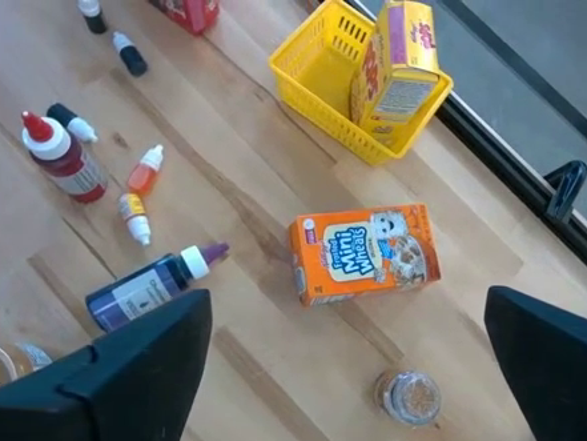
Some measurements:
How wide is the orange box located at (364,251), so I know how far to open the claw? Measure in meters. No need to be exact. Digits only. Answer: 0.07
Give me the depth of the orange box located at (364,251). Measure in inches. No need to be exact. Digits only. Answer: 15
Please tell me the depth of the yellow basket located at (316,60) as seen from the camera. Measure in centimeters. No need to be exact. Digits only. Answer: 47
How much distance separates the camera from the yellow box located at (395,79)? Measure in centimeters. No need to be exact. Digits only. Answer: 34
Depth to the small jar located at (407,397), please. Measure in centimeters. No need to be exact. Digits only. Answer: 33
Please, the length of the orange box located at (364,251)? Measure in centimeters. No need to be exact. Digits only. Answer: 13
